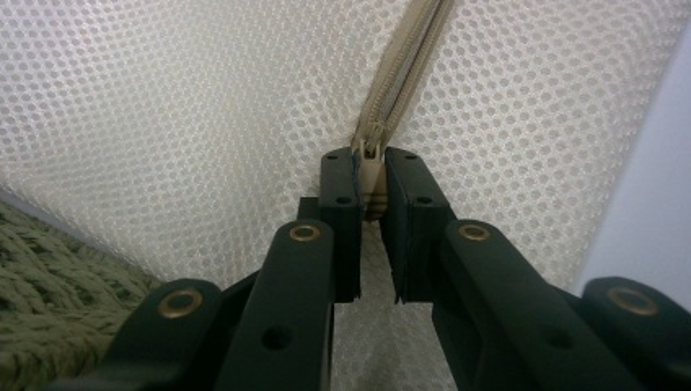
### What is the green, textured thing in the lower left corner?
Woven or knitted-looking material

### quick q: the beige zipper slider near (x=370, y=150) under 5 centimetres from the cam?
no

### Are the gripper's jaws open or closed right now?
Nearly closed, pinching something between them

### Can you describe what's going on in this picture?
A dark gripper with brass-coloured pivots is holding the pull tab of a tan zipper. The zipper runs up across white mesh fabric full of little holes. Some green, woven-looking material shows at the lower left, and a plain pale surface is on the right.

